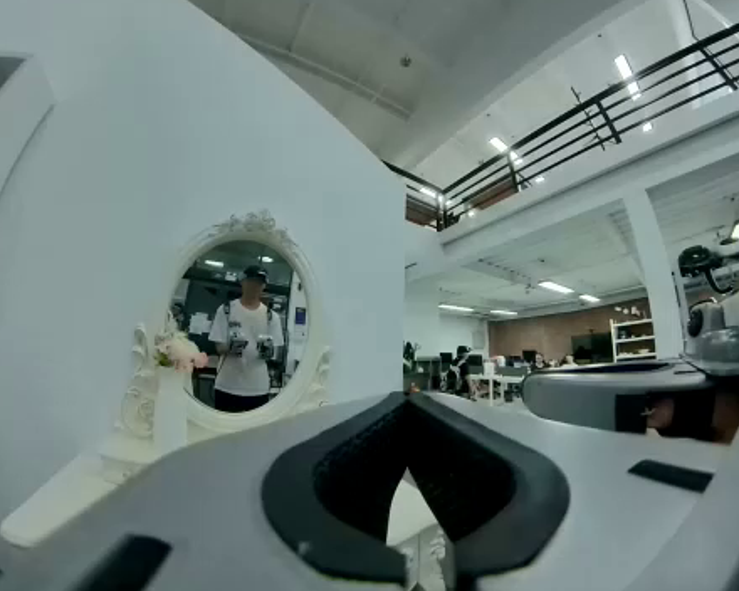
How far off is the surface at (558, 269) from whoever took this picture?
12.2 feet.
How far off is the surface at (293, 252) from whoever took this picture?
2.8 feet.
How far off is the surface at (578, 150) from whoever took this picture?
6.7 feet.
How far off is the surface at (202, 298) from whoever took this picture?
2.5 feet.
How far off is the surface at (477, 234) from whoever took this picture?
9.7 feet.
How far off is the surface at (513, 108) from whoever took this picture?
10.2 feet.
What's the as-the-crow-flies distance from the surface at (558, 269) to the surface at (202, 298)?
16.0 feet.
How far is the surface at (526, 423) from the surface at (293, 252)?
2.9 feet.
